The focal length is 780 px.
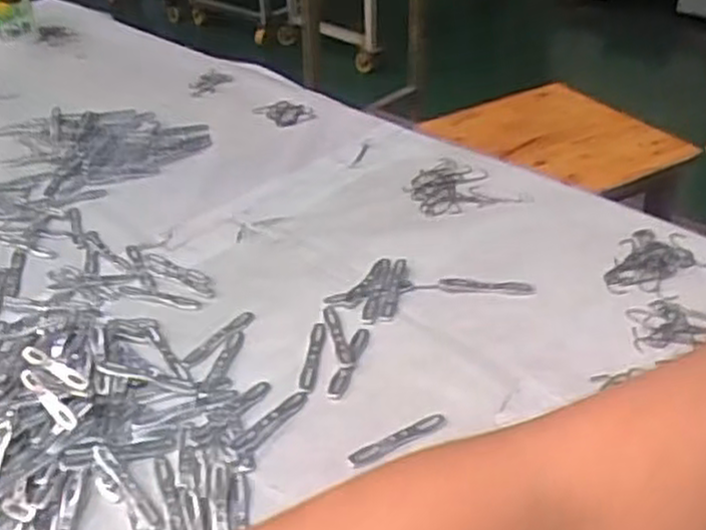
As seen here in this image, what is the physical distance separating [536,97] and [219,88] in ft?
1.857

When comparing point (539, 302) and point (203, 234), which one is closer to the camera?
point (539, 302)

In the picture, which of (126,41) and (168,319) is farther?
(126,41)

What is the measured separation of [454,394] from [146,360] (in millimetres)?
212

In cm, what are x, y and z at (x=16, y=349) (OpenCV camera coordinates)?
(-23.6, 5.9, 53.7)

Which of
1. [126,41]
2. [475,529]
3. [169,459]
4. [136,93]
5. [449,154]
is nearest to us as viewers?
[475,529]

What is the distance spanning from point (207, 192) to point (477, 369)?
32.0cm

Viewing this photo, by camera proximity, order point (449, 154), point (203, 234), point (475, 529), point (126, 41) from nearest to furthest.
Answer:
point (475, 529) → point (203, 234) → point (449, 154) → point (126, 41)

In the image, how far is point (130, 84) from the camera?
3.065 feet

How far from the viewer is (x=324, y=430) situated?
0.486m

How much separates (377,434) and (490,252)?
218 millimetres

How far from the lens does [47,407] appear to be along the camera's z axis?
0.479 m

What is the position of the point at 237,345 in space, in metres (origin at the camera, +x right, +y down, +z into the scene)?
(-0.082, 0.057, 0.548)

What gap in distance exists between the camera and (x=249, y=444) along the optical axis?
47.3cm

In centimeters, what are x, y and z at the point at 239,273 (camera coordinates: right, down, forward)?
(-9.1, 0.7, 62.0)

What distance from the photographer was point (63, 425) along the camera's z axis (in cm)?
47.0

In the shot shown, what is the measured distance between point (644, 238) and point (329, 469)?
0.339 m

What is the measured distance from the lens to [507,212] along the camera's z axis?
2.261 ft

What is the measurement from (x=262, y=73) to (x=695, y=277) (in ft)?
1.824

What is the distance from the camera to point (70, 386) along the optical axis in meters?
0.487

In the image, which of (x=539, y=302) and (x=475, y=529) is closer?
(x=475, y=529)

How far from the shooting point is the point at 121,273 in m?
0.620

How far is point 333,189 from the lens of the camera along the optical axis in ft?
2.389
